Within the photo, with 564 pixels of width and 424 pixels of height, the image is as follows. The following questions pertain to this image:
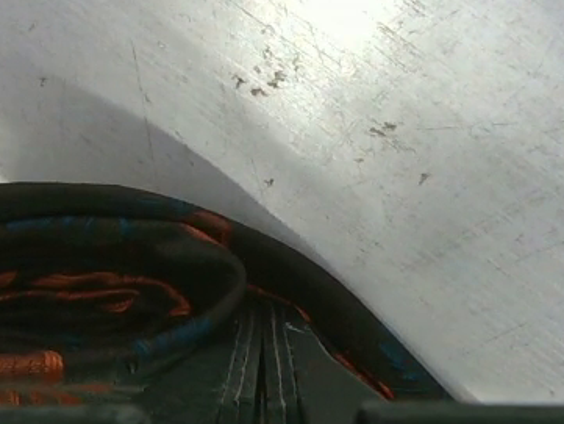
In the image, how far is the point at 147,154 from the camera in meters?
0.142

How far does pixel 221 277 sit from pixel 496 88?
64mm

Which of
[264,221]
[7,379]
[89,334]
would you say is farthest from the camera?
[264,221]

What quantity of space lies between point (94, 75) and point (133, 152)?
0.064ft

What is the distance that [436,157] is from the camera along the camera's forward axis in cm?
11.8

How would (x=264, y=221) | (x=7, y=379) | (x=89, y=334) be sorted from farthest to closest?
(x=264, y=221), (x=89, y=334), (x=7, y=379)

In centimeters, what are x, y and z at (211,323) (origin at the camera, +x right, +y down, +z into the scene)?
(-1.3, 2.1, 11.7)

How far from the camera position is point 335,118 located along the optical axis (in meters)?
0.121

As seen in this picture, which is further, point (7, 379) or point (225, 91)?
point (225, 91)

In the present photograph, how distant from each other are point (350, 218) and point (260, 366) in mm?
45

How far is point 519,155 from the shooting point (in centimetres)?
11.2

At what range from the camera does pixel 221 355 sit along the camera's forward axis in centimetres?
10.0

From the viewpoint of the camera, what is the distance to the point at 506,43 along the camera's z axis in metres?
0.103

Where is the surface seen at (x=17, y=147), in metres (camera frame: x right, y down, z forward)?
(-0.068, -0.017, 0.157)

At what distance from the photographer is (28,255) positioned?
0.114 metres

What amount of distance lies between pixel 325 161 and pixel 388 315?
1.57 inches

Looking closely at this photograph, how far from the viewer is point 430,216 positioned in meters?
0.125

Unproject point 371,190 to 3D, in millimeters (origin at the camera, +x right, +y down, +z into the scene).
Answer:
(18, -5, 126)

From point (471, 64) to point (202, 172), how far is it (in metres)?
0.063

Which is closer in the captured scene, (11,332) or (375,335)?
(11,332)

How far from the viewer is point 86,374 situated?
10.1 cm
